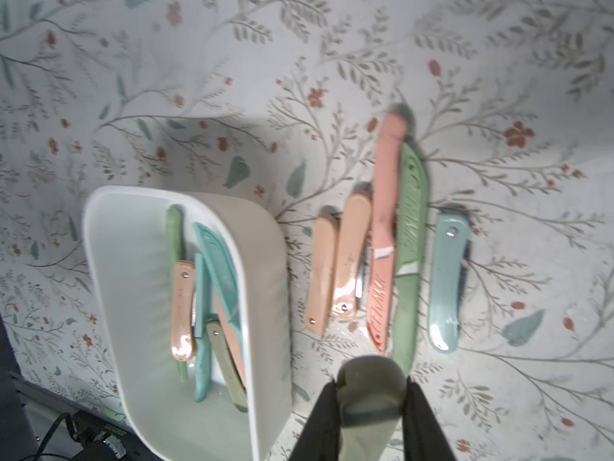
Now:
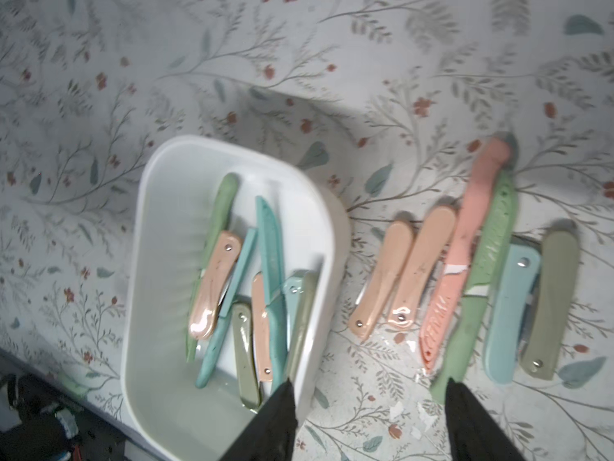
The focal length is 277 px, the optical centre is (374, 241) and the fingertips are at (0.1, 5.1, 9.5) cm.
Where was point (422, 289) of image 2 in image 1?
[357, 278]
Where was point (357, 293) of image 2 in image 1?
[306, 292]
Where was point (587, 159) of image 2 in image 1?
[483, 111]
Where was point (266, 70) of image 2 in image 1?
[176, 98]
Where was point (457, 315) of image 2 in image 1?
[396, 295]
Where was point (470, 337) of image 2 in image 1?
[409, 314]
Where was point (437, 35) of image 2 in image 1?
[312, 20]
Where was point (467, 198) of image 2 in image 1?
[377, 180]
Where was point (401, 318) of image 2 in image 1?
[344, 308]
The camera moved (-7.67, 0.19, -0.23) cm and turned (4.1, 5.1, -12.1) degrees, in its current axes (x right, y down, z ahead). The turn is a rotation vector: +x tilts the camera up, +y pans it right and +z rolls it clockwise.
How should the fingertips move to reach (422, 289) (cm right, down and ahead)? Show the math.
Match in image 1: (357, 278)
Lens distortion: small
Corrected for the turn = (357, 278) rotated by (-4.1, -5.1, 12.1) degrees = (322, 292)
Parallax in x = 322 − 422 = -100 px
Pixels from centre = 322 − 374 = -52 px
Depth = (focal length × move right − pixels from centre × move ahead) ÷ parallax = (277 × (-7.67) − (-52) × (-0.23)) ÷ (-100) = (-2124.59 − 11.96) ÷ (-100) = -2136.55 ÷ (-100) = 21.4 cm
Right of the camera ≈ 3.7 cm
Down from the camera ≈ 3.5 cm
From the fingertips = (right, down, depth) − fingertips = (3.7, 3.5, 21.4) − (0.1, 5.1, 9.5) = (3.6, -1.6, 11.9) cm
Between the fingers? no
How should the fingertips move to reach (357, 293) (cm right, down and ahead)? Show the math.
Match in image 1: (306, 292)
Lens distortion: small
Corrected for the turn = (306, 292) rotated by (-4.1, -5.1, 12.1) degrees = (266, 296)
Parallax in x = 266 − 357 = -91 px
Pixels from centre = 266 − 374 = -108 px
Depth = (focal length × move right − pixels from centre × move ahead) ÷ parallax = (277 × (-7.67) − (-108) × (-0.23)) ÷ (-91) = (-2124.59 − 24.84) ÷ (-91) = -2149.43 ÷ (-91) = 23.6 cm
Right of the camera ≈ -1.5 cm
Down from the camera ≈ 4.1 cm
From the fingertips = (right, down, depth) − fingertips = (-1.5, 4.1, 23.6) − (0.1, 5.1, 9.5) = (-1.6, -1.0, 14.1) cm
Between the fingers? no
